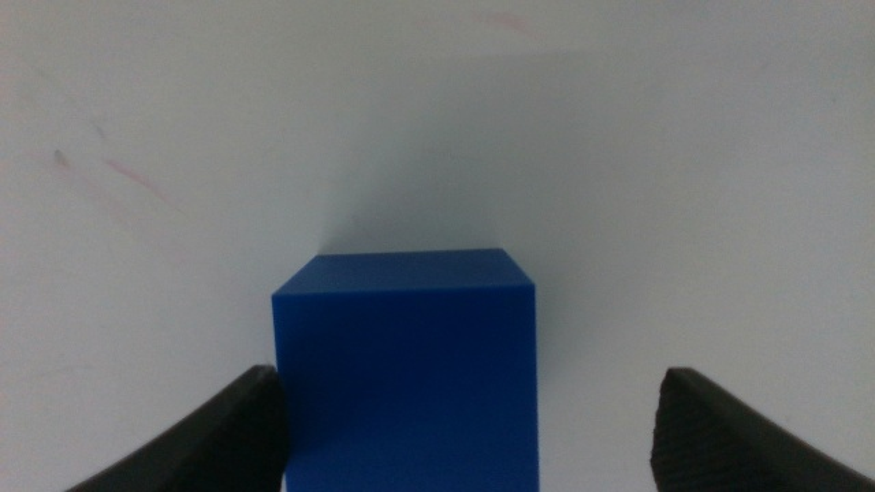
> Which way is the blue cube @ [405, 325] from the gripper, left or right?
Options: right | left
left
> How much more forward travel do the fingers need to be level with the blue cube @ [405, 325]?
0.3 in
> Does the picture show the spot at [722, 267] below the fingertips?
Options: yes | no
no
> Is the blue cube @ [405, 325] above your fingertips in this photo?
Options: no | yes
yes
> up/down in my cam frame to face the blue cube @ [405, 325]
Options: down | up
up
